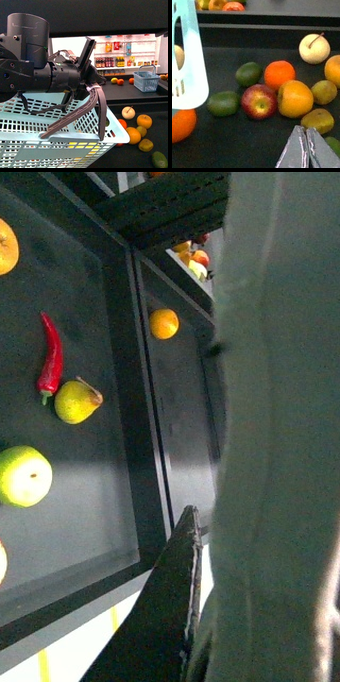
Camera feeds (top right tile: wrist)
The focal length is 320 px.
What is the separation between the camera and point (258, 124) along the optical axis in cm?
71.4

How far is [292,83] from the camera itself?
722 millimetres

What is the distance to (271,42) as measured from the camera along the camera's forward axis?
37.99 inches

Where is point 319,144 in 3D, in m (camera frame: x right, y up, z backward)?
(0.018, -0.017, -0.089)

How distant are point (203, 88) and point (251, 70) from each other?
1.362 ft

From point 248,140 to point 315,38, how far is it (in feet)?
1.21

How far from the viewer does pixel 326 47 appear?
0.88 metres

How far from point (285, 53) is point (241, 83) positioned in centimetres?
20.7

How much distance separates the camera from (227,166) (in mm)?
622

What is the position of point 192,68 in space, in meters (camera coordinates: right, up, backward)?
(-0.082, 0.021, -0.417)

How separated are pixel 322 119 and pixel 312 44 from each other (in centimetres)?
27.5

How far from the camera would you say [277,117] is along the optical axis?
0.73 metres

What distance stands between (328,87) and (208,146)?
0.31 meters

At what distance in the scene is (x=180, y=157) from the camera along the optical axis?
64.8 cm

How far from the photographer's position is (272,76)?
30.38 inches

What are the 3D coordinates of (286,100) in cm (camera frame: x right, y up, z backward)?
(6.9, -3.6, -69.6)

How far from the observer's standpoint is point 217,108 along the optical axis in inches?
28.21

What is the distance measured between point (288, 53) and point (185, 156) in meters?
0.45
